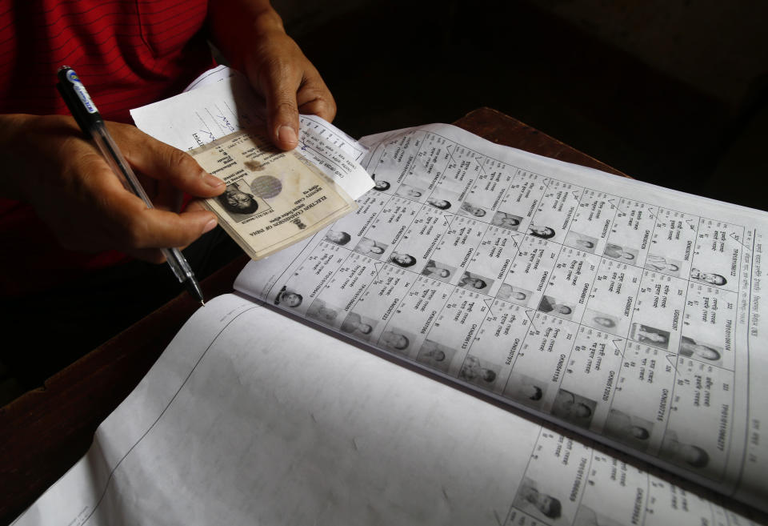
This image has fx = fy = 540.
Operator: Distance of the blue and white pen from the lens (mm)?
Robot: Approx. 286mm
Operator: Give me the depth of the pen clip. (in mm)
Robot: Approx. 273mm
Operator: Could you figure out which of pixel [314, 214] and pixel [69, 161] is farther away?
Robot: Pixel [314, 214]
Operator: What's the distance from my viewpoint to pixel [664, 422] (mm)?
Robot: Approx. 244mm
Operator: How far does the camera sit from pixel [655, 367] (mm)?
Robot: Approx. 262mm
